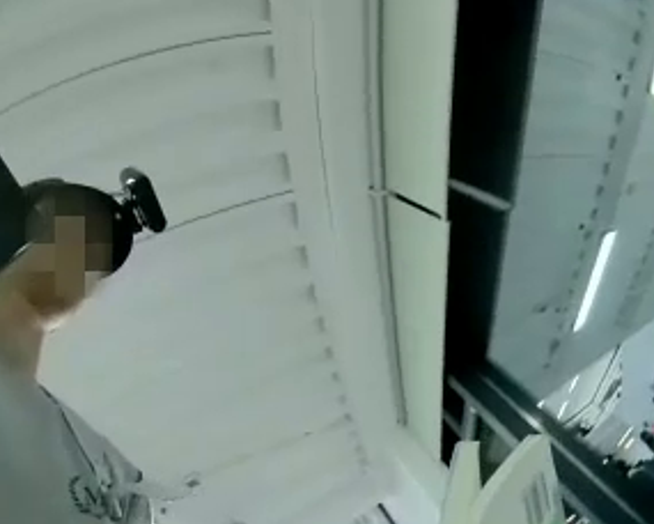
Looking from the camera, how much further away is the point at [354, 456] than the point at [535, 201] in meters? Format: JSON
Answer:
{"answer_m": 0.43}
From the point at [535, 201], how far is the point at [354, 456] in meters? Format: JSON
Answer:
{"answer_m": 2.70}
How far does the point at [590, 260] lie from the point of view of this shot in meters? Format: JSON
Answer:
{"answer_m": 2.99}
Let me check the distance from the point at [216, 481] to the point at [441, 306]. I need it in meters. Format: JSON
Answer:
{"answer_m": 2.10}
